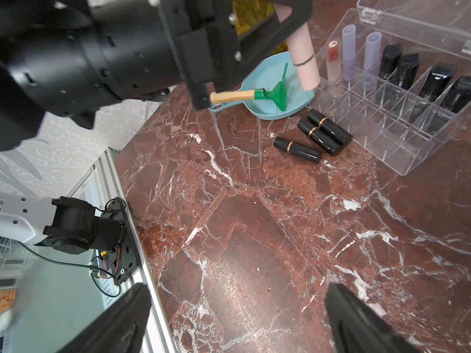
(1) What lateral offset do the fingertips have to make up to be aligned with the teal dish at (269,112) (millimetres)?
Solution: Right: 61 mm.
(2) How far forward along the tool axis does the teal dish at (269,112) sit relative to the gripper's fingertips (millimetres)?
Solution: Approximately 341 mm.
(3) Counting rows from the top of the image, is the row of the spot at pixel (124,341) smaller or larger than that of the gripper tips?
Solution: Larger.
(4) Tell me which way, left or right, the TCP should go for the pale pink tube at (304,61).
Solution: Right.
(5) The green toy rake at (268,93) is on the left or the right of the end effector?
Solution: Right.
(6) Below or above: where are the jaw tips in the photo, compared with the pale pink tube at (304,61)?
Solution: Below.
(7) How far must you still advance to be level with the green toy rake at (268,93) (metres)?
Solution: Approximately 0.357 m.
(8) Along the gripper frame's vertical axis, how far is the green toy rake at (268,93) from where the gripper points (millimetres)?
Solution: Up: 53 mm.
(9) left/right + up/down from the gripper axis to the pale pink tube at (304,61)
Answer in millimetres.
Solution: Right: 60 mm, up: 96 mm.
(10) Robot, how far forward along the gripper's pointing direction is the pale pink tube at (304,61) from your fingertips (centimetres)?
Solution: Approximately 14.2 cm.
